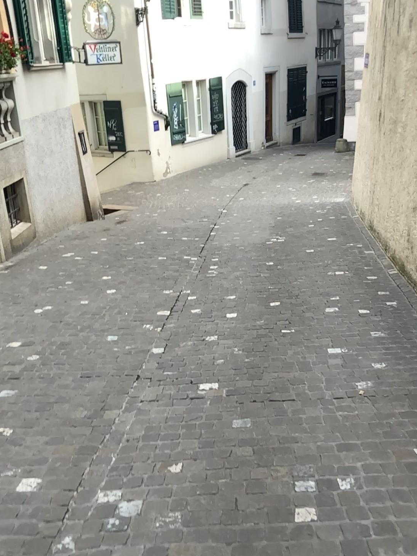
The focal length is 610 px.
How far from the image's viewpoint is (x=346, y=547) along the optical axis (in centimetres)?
222

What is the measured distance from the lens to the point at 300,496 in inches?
102

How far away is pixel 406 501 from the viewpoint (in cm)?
246

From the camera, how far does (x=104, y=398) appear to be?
3.81 m

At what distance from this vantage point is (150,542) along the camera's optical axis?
7.78 feet

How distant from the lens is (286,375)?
3.95 metres

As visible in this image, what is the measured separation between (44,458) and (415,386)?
214 cm

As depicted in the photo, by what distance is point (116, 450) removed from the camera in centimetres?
315

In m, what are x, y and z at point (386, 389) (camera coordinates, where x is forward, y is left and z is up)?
(3.60, -1.05, -0.66)

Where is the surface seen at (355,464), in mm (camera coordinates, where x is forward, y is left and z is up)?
(2786, -672, -856)

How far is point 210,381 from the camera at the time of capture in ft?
13.0

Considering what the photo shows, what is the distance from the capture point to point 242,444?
10.1 feet

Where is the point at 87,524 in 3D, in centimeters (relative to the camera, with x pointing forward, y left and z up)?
(253, 50, -102)

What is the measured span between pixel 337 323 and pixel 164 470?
239cm
